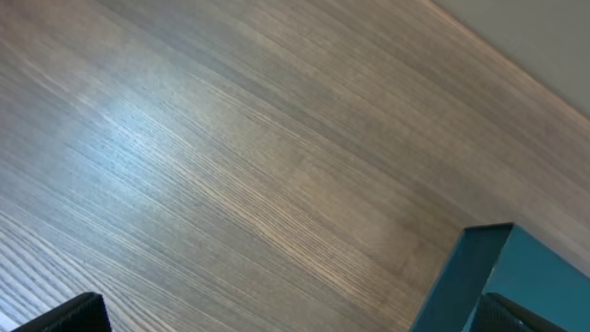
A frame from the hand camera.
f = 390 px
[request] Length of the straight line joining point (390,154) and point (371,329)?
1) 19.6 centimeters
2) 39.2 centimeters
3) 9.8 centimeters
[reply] 1
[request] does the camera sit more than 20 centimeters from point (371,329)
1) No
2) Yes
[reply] 2
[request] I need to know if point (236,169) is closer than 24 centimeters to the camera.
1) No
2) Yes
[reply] 1
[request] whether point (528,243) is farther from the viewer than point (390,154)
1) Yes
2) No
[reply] 2
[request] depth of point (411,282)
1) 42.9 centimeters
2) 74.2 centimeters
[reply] 1
